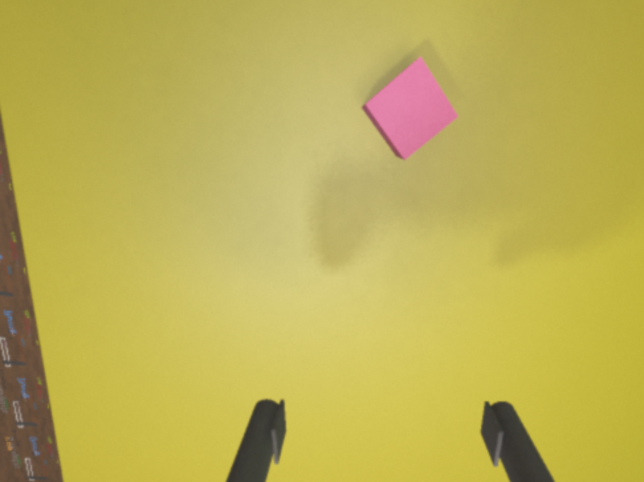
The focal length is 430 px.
[INFO] end effector approach offset of the block at (410,110): 9.4 centimeters
[INFO] lateral move to align with the block at (410,110): 1.5 centimeters to the right
[INFO] pixel (227,460) side relative to gripper (left/right): left
[INFO] pixel (73,261) sideways correction: 18.8 centimeters to the left
[INFO] fingertips to pixel (73,261) along approach axis: 11.5 centimeters
[INFO] fingertips to pixel (227,460) along approach axis: 12.1 centimeters
